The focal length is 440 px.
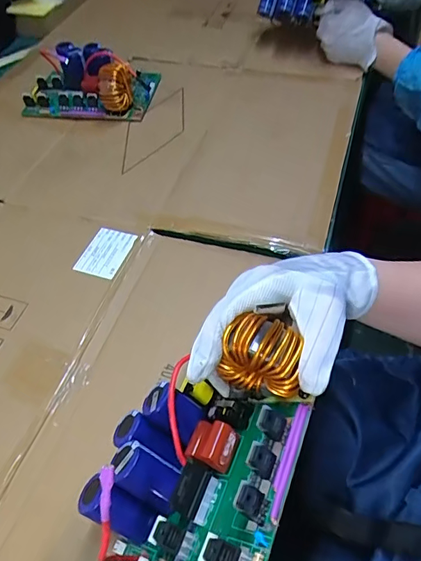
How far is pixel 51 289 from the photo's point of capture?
1.587 feet

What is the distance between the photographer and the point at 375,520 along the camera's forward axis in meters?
0.415

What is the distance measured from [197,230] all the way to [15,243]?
0.215 metres

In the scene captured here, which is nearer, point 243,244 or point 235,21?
point 243,244

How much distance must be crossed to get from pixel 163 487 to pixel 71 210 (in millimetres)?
375

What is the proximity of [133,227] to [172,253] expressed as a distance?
0.066m

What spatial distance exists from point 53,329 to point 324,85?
56.3cm

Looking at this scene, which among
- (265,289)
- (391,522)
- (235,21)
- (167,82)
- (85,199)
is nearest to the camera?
(265,289)

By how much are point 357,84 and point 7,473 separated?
28.52 inches

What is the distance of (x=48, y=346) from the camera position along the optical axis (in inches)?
17.21

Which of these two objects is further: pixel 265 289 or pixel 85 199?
pixel 85 199

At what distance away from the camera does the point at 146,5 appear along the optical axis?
989mm

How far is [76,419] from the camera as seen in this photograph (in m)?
0.391

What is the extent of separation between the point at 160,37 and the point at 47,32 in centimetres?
22.1

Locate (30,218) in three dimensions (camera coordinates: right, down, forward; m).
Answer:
(-0.224, -0.077, 0.554)

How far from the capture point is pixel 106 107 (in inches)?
26.05

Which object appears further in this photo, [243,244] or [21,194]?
[21,194]

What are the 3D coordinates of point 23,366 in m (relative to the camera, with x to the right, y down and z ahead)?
(-0.179, 0.083, 0.425)

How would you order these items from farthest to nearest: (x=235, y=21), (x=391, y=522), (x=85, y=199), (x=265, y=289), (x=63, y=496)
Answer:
(x=235, y=21), (x=85, y=199), (x=391, y=522), (x=63, y=496), (x=265, y=289)

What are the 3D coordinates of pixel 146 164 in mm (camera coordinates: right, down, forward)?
(-86, -158, 603)

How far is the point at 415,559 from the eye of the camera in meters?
0.368

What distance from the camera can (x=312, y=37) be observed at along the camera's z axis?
0.729 m

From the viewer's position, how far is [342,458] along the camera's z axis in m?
0.451
